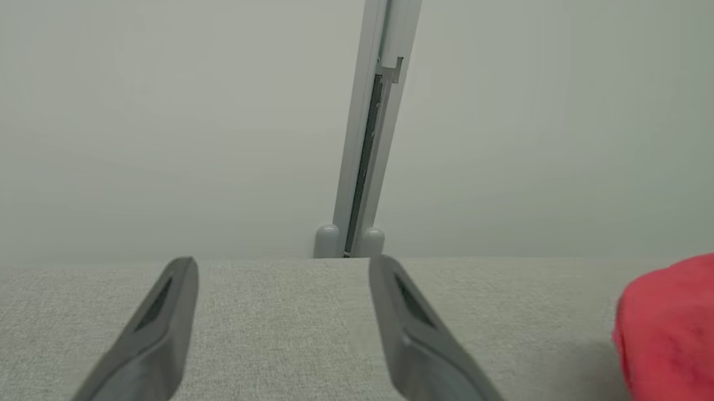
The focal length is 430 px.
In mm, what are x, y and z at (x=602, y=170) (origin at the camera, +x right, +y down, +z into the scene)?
(417, -50, 808)

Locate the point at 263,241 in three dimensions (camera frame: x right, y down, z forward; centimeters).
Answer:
(-15.3, 6.8, 70.1)

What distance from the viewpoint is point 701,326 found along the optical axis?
0.223 meters

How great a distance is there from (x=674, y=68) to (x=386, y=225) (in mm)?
510

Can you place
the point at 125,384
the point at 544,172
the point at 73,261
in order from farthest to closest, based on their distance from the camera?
the point at 544,172
the point at 73,261
the point at 125,384

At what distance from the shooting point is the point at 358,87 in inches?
25.35

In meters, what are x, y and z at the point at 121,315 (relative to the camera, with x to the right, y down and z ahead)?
(-0.157, 0.077, 0.266)

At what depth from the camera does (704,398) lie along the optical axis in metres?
0.198

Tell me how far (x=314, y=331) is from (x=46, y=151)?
500 millimetres

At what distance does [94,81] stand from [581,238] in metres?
0.859

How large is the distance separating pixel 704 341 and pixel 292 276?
10.11 inches

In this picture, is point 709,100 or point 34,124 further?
point 709,100

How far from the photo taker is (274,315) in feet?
0.956

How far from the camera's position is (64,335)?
24.0 centimetres

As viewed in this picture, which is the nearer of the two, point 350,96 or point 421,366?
point 421,366

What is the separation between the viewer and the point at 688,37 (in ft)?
2.416

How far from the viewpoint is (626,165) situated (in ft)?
2.676

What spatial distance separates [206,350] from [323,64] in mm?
463

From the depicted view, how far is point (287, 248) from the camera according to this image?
72.0 centimetres

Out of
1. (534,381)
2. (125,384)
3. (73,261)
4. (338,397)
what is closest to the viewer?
(125,384)

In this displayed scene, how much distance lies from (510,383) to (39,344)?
0.283m

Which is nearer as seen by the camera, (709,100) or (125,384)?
(125,384)

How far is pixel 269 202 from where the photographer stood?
675mm
